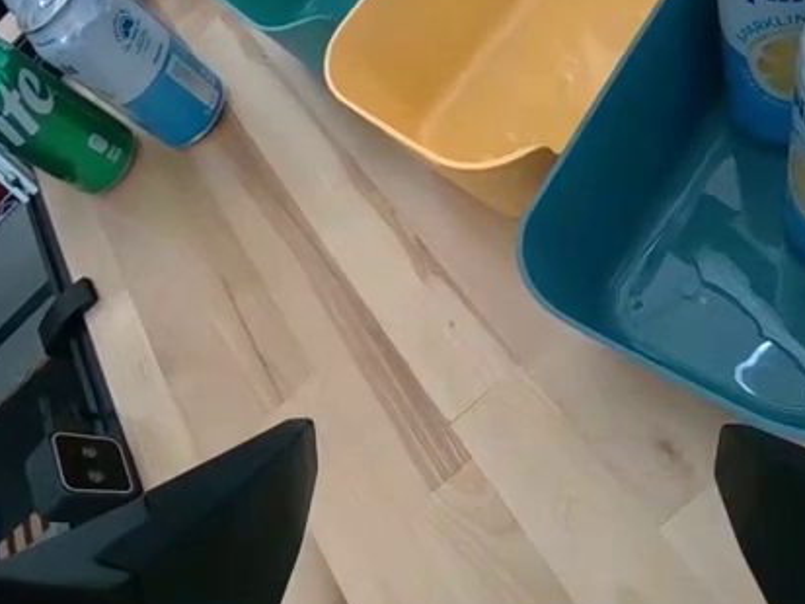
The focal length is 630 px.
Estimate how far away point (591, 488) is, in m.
0.277
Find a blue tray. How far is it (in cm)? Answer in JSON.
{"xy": [661, 267], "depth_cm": 29.1}
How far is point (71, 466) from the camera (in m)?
0.355
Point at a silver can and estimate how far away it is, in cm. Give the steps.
Location: (98, 36)
Edges: (96, 92), (153, 16)
Span in pixels = sqrt((153 - 96)**2 + (92 - 16)**2) = 95 px
Real span ~ 6.3 cm
Depth = focal length * real span / span in pixels = 630 * 6.3 / 95 = 41.8 cm
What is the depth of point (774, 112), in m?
0.261
